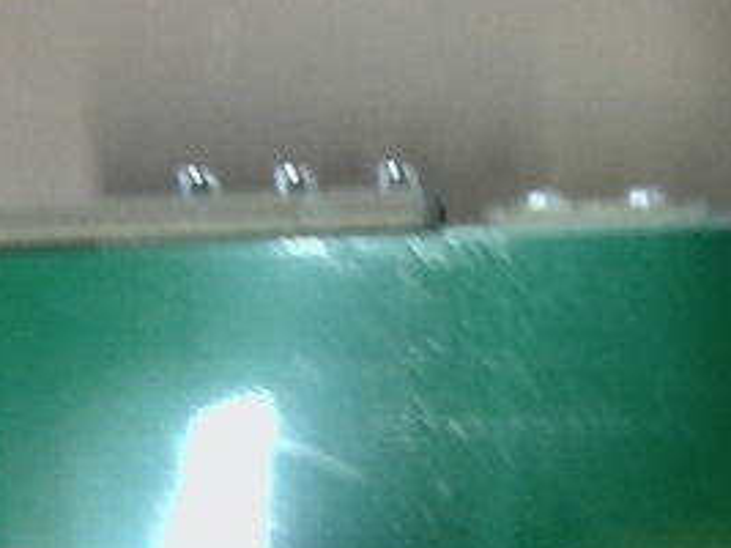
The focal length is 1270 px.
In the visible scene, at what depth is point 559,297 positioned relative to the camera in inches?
6.97

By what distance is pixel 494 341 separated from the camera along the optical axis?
17.8 cm

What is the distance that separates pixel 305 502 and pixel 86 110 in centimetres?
11.0

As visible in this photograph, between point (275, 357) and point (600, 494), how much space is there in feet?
0.16

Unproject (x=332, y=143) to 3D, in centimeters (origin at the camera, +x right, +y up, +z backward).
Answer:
(-0.6, 2.5, -25.4)

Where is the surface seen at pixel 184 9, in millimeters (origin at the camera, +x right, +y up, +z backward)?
(-34, 50, -258)

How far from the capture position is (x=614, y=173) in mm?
246

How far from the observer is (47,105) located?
0.855 ft

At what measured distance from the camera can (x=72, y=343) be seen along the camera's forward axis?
0.18m

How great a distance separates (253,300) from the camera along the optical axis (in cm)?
18.2

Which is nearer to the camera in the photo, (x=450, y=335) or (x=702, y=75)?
(x=450, y=335)

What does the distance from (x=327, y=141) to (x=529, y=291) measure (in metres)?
0.09

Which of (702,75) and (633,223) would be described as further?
(702,75)

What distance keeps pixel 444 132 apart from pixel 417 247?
0.08 m

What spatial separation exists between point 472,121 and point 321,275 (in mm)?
80

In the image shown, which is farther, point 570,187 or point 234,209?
point 570,187

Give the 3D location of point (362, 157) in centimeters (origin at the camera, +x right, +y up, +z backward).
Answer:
(0.0, 2.2, -25.3)

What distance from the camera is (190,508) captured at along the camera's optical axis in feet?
0.60

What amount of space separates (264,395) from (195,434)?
0.43 inches

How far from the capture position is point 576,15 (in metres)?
0.25

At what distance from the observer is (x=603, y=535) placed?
175 millimetres
